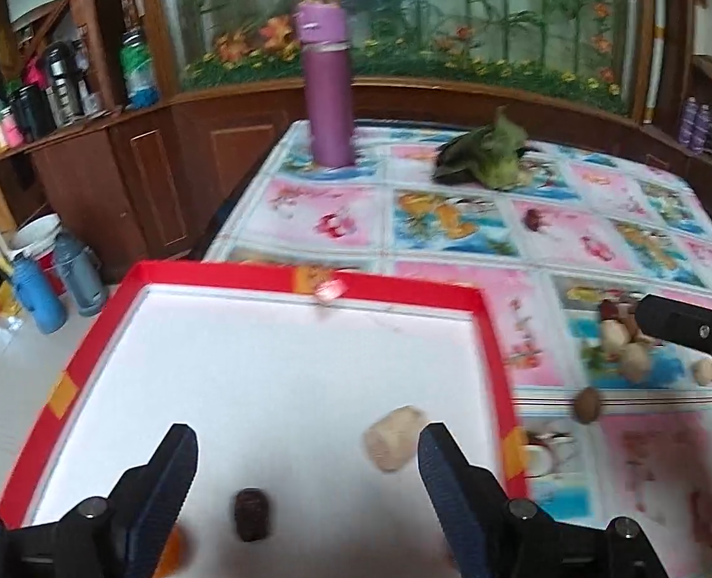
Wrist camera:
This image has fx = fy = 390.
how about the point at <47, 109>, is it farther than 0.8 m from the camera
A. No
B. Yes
B. Yes
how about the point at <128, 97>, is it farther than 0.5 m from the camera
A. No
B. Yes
B. Yes
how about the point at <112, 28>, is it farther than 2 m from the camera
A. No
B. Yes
A. No
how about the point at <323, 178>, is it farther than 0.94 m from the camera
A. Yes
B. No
B. No
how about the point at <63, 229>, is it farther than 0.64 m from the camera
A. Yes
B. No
A. Yes
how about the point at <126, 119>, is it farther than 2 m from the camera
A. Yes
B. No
B. No
